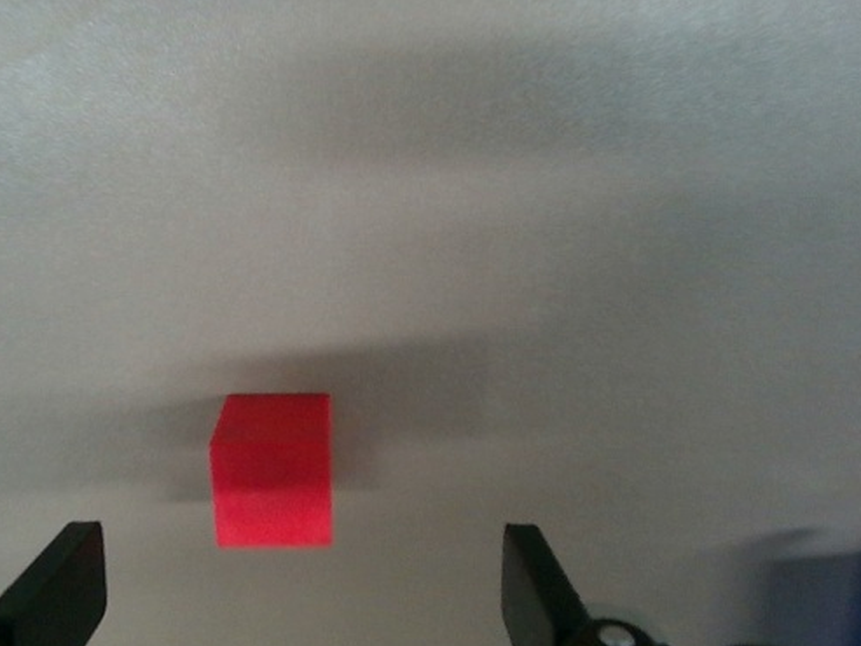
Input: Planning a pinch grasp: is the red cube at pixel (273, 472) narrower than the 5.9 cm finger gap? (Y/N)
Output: Y.
